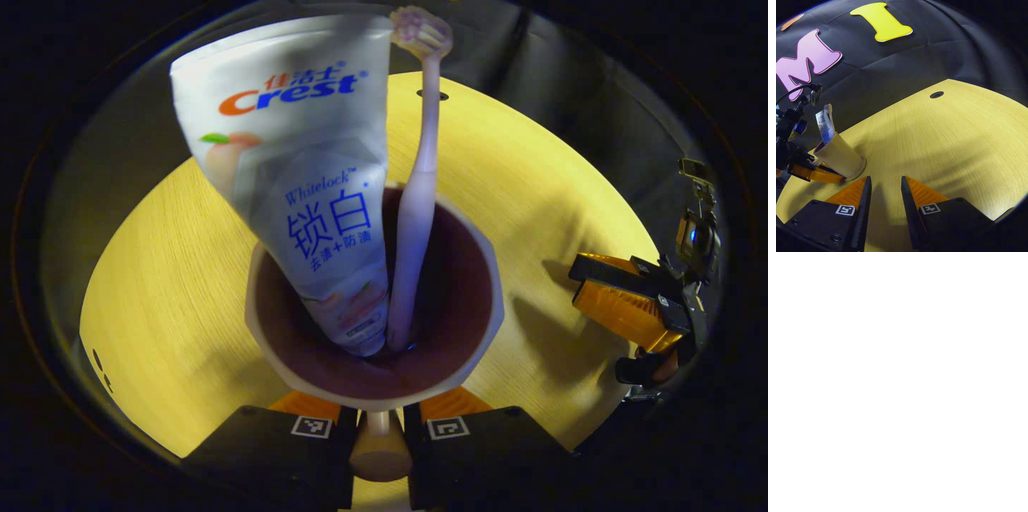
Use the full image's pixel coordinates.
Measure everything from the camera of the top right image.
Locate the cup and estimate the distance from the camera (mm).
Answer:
[839, 156], 203 mm

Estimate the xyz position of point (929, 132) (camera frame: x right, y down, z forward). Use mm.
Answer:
(62, 17, 246)

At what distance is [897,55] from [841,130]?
53.4cm

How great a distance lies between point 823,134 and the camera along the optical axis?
0.727 feet

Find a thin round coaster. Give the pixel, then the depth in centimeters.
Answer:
(861, 168), 23.6 centimeters

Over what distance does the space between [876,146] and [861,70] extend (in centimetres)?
35.0

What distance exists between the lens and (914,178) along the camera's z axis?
16.3 centimetres

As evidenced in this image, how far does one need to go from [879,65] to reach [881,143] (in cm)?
35.5

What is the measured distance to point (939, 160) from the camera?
17.1cm

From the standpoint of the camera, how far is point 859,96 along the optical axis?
468mm

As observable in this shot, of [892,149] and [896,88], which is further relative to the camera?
[896,88]

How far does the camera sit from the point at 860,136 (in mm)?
418

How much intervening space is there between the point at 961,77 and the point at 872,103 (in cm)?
50.1

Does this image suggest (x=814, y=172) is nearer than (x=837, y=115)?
Yes

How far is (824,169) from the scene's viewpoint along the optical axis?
20.1cm

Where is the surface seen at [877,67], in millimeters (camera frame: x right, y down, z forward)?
(-92, -275, 400)

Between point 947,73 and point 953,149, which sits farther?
point 947,73

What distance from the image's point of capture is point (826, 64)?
1.050ft

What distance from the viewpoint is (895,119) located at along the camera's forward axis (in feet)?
1.28
